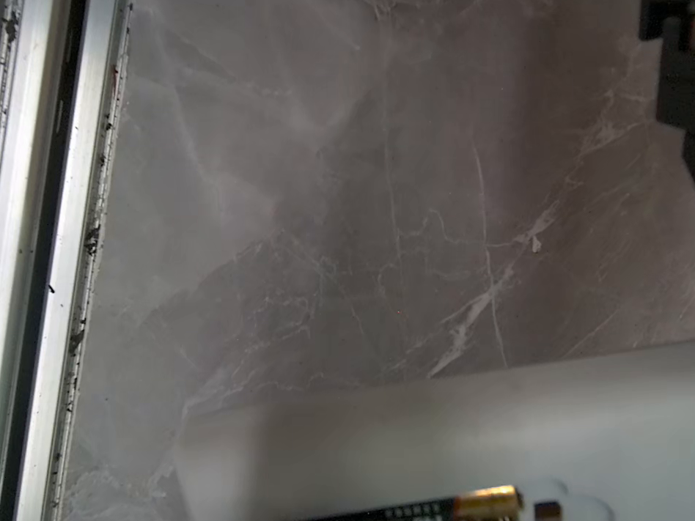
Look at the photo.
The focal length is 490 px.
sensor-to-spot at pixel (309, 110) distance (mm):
203
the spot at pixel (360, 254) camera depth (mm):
216
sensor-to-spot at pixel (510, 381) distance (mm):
98
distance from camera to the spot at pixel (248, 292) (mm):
199
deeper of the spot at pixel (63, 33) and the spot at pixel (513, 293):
spot at pixel (513, 293)
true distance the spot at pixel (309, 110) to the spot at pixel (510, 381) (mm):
141
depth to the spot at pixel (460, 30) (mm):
226
